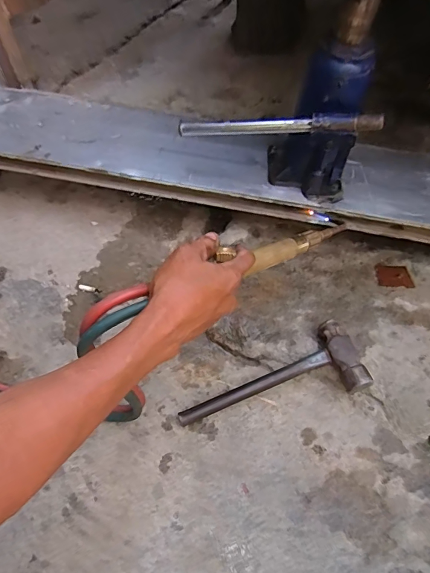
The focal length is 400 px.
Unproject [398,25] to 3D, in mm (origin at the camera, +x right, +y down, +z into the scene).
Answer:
(510, -728, 1256)

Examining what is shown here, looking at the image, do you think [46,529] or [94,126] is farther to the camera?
[94,126]

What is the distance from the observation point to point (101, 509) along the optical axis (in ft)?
1.57

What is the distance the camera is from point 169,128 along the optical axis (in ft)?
2.62

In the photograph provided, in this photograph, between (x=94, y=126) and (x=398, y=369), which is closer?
(x=398, y=369)

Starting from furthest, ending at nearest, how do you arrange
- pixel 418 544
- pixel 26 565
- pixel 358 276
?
pixel 358 276 → pixel 418 544 → pixel 26 565

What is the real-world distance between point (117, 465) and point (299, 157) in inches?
21.93

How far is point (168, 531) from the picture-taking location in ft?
1.53

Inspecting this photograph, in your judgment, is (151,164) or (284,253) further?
(151,164)

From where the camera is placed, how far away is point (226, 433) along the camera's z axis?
1.807 feet

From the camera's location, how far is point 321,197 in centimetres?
70.4

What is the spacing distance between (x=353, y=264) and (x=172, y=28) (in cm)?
121.1

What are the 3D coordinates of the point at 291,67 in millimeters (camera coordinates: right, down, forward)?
(228, -662, 1323)

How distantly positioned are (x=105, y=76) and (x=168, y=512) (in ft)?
4.05

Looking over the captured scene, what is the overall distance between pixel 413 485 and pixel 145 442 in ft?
1.17

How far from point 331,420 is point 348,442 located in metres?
0.04

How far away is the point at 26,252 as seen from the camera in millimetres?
761

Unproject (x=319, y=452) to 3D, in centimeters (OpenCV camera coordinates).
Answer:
(14.1, 22.7, 54.2)

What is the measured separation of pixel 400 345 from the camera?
0.62m

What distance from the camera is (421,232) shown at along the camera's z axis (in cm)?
70.0

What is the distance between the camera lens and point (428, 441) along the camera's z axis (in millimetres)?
558

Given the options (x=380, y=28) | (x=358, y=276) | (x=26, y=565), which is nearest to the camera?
(x=26, y=565)

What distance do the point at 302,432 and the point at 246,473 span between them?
101mm
